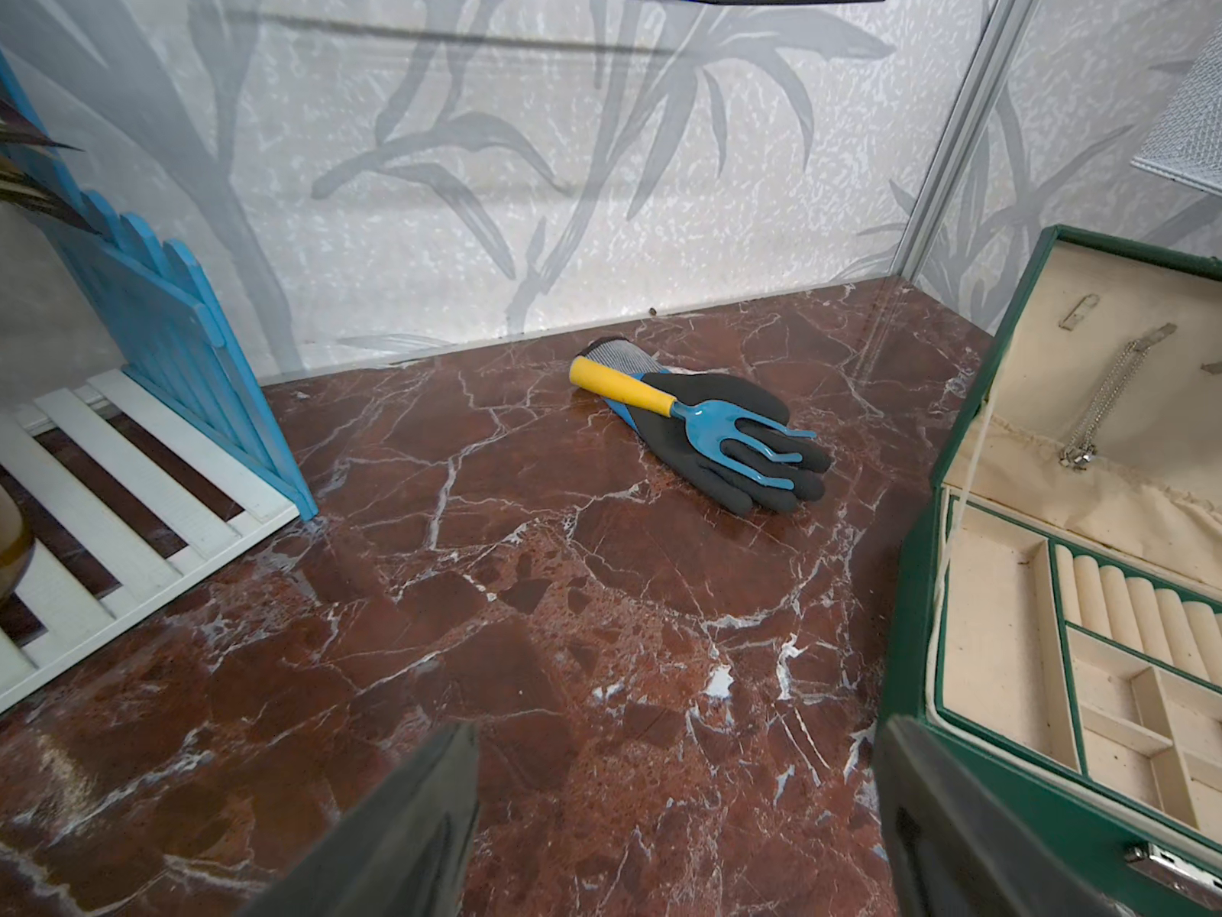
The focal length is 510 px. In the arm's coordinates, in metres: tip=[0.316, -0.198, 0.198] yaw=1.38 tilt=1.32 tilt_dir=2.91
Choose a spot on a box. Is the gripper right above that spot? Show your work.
Box: at (1115, 660)
Going straight down, the gripper lands: below the picture
Gap right in the picture ≈ 0.266 m
Gap up in the picture ≈ 0.104 m
Picture right, in the arm's axes = (cos(yaw), sin(yaw)) = (cos(1.38), sin(1.38)) = (0.190, 0.982)
Picture up, in the arm's axes = (-sin(yaw), cos(yaw)) = (-0.982, 0.190)
Move = gap right × picture right + gap up × picture up = 0.266 × (0.190, 0.982) + 0.104 × (-0.982, 0.190) = (-0.052, 0.281) m
New position = tip + move = (0.316, -0.198) + (-0.052, 0.281) = (0.264, 0.083) m
Distance to move = √((-0.052)² + 0.281²) = 0.286 m
Lined up (within 0.02 m)? 0.286 ≥ 0.02, so no
